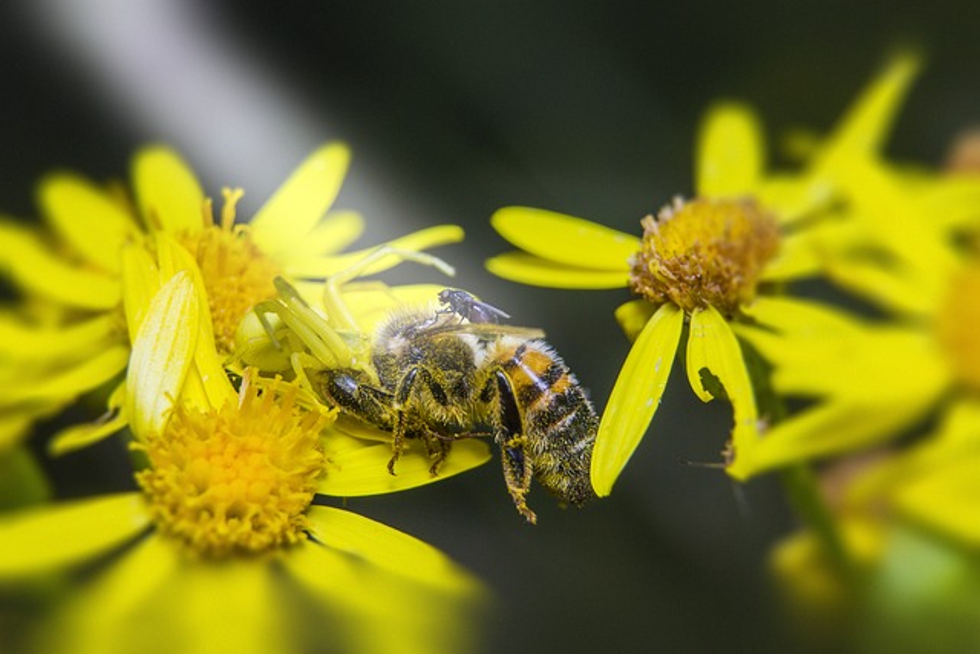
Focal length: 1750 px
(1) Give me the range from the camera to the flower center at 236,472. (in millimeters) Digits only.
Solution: 72
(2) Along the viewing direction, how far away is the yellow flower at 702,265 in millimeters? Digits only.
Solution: 77
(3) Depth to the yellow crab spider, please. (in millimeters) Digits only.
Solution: 77
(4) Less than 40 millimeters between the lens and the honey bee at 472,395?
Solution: No.
